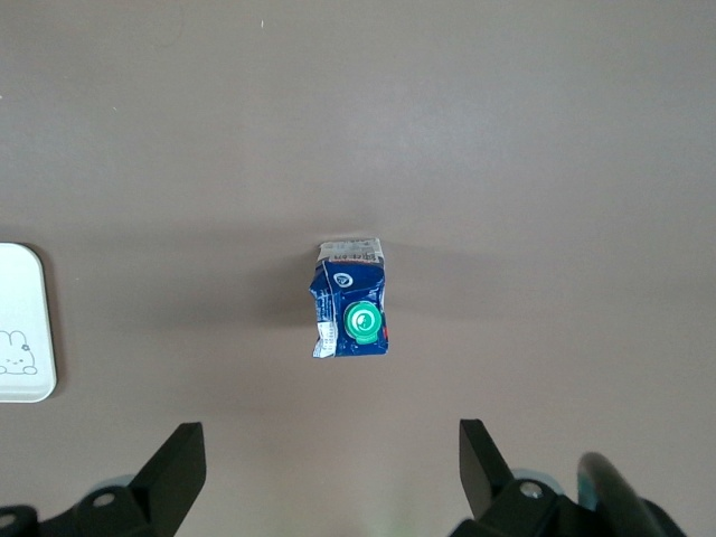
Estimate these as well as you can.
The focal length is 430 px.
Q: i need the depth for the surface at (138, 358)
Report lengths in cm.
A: 58.8 centimetres.
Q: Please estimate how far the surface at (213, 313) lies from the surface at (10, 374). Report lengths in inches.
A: The distance is about 11.5 inches.
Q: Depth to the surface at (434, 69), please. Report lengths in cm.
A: The camera is 51.2 centimetres from the surface at (434, 69).
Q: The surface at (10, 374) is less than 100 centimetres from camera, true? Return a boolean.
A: True
